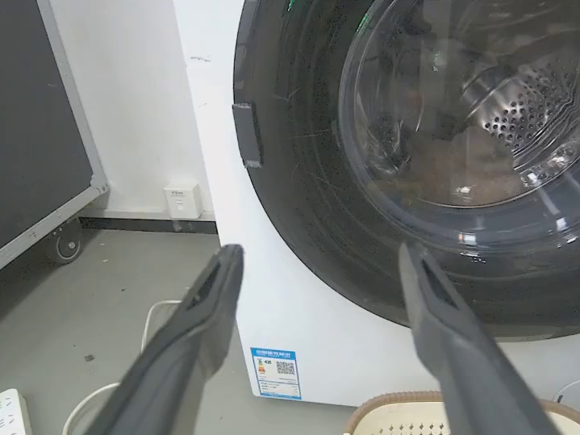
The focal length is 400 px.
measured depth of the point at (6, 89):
90 cm.
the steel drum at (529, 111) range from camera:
38 cm.
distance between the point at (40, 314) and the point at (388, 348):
86 cm.
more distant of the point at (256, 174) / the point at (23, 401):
The point at (23, 401).
